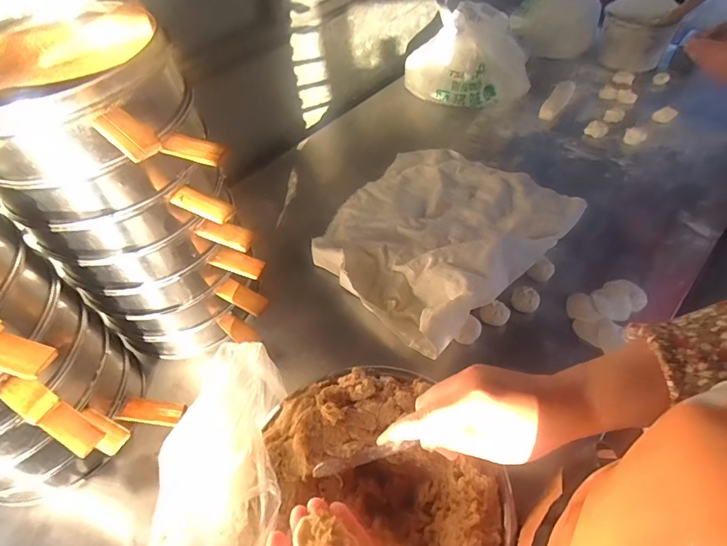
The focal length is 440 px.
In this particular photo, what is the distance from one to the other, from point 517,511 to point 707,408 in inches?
9.64

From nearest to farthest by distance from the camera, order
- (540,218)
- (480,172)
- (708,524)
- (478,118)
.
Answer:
(708,524)
(540,218)
(480,172)
(478,118)

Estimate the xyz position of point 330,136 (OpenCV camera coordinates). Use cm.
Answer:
(-7.9, -32.8, 106.4)

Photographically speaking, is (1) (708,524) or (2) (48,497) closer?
(1) (708,524)

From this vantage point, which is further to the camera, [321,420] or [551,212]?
[551,212]

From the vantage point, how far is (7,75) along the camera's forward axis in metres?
0.428

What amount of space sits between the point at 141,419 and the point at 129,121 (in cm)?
37.7

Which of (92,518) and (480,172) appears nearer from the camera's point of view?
(92,518)

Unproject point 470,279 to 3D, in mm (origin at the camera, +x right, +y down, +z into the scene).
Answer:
(154, 9, 638)

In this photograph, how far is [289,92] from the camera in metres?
0.994

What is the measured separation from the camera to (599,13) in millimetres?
1029

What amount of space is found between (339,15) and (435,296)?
2.276 ft

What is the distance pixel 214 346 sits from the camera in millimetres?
694

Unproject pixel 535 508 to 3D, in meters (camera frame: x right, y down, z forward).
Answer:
(0.161, 0.221, 0.415)

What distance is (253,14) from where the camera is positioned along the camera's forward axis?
2.756 ft

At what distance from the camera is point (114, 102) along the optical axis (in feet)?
1.344

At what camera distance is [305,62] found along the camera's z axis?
977 mm

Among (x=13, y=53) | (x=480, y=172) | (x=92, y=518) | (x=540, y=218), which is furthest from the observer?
(x=480, y=172)

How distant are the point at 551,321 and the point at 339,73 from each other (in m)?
0.759

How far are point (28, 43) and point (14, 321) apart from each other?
28.7 cm

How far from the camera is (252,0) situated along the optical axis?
0.823 meters

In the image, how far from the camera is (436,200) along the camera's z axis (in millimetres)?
810

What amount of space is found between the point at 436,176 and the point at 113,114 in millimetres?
585
